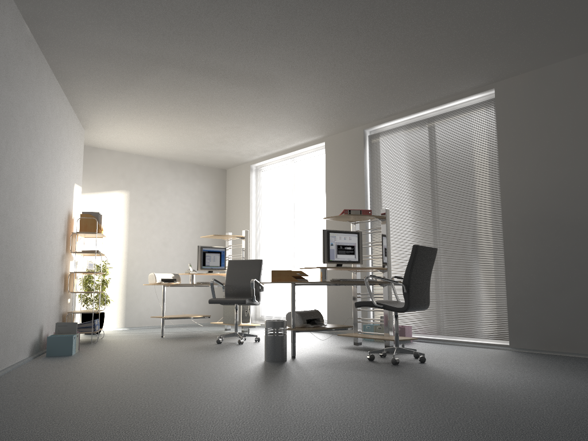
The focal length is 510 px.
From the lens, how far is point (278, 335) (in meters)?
4.68

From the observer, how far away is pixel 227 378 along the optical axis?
3840 mm

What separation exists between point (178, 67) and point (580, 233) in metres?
4.42

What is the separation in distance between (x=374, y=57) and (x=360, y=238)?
1976 millimetres

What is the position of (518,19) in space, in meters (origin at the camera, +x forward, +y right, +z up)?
(4.45, 1.96, 1.76)

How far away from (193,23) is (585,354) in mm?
4781

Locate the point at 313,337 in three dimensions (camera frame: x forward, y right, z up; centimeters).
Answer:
(687, 27, -158)

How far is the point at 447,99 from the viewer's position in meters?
6.30

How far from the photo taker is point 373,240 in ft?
23.3

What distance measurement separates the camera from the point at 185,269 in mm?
9268

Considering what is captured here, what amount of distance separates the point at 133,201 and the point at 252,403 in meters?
6.45

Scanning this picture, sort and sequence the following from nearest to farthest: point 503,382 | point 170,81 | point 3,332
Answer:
point 503,382 < point 3,332 < point 170,81

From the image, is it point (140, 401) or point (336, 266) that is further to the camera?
point (336, 266)

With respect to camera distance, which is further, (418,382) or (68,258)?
(68,258)

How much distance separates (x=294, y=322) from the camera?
4953 mm

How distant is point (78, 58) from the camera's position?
5.17 meters

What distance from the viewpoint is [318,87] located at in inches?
234

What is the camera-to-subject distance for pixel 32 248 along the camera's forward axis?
4.88 meters

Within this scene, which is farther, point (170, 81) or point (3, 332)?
point (170, 81)

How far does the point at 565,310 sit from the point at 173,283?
15.5 feet

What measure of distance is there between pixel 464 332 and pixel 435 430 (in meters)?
3.79

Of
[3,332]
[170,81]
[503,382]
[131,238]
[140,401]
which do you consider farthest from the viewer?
[131,238]

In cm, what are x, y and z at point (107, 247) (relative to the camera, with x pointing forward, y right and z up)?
(838, -308, -45)
